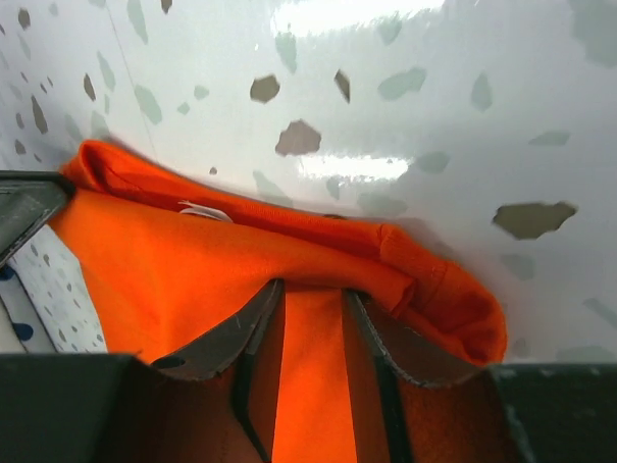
The surface at (119, 318) is it farther from camera than the surface at (387, 229)? Return a boolean. true
How far are the surface at (565, 344) and the surface at (387, 229) from each other? approx. 0.062 meters
what is the distance from camera to the surface at (92, 103) minus the distance to the surface at (423, 131) approx. 0.093 meters
Need depth of the surface at (239, 259) from the camera. approx. 0.156 meters
please estimate depth for the surface at (565, 344) approx. 0.115 meters
Tell me the distance from the viewpoint to the surface at (41, 121). approx. 0.249 meters
